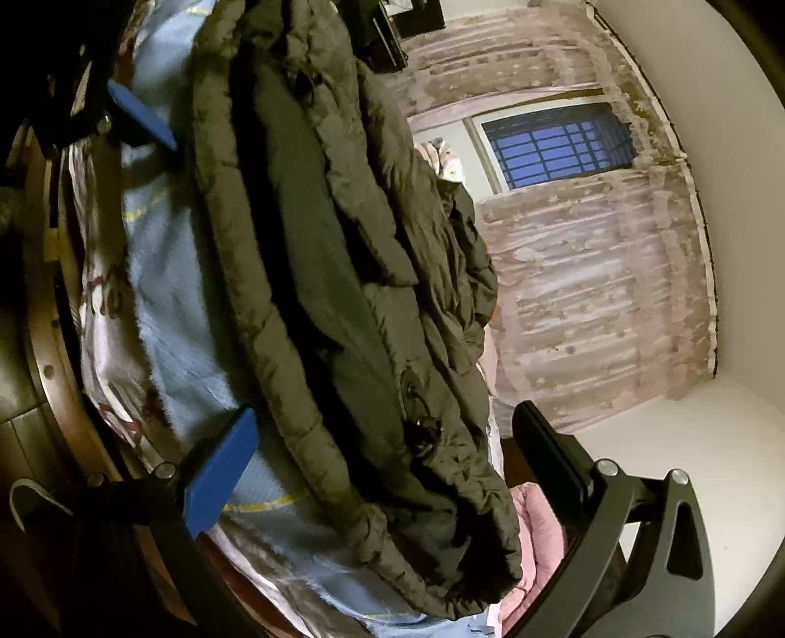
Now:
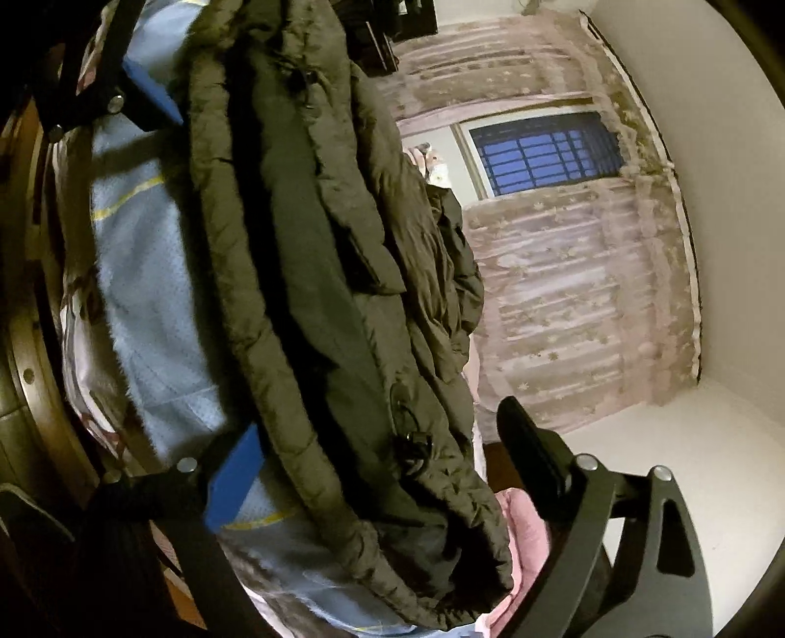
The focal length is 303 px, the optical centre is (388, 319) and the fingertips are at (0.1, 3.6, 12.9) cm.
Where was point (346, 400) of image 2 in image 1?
[353, 383]
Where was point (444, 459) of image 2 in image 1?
[454, 446]
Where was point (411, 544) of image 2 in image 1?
[419, 529]
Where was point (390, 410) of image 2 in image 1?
[400, 396]
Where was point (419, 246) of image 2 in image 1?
[431, 240]
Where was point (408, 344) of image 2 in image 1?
[421, 335]
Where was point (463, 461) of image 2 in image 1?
[475, 451]
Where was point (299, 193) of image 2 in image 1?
[306, 190]
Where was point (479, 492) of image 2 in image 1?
[489, 480]
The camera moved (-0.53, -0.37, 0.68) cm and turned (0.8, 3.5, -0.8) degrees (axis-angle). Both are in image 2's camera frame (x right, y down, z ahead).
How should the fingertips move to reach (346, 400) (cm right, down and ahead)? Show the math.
Same point in image 1: (353, 383)
Lens distortion: too large to triangulate
Depth: about 11.1 cm
Right of the camera = (x - centre x) * depth / focal length = (346 - 388) * 11.1 / 303 = -1.5 cm
Down from the camera = (y - centre y) * depth / focal length = (400 - 319) * 11.1 / 303 = 3.0 cm
From the fingertips = (right, down, depth) - fingertips = (-1.5, 3.0, 11.1) - (0.1, 3.6, 12.9) = (-1.6, -0.6, -1.8) cm
Between the fingers? maybe
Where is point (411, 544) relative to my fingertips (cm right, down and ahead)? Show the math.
Same point in image 1: (419, 529)
Lens distortion: significant, but it mostly cancels in the depth
Without the rotation = (419, 529) rotated by (-0.8, -3.5, 0.8) degrees = (398, 535)
Parallax in x = 398 - 411 = -13 px
Pixels from centre = 398 - 388 = 10 px
Depth = (focal length * move right - pixels from centre * move ahead) / parallax = (303 * (-0.53) - 10 * 0.68) / (-13) = (-160.59 - 6.8) / (-13) = -167.39 / (-13) = 12.9 cm
Right of the camera: about 1.2 cm
Down from the camera: about 12.0 cm
From the fingertips = (right, down, depth) - fingertips = (1.2, 12.0, 12.9) - (0.1, 3.6, 12.9) = (1.1, 8.4, 0.0) cm
Between the fingers? no
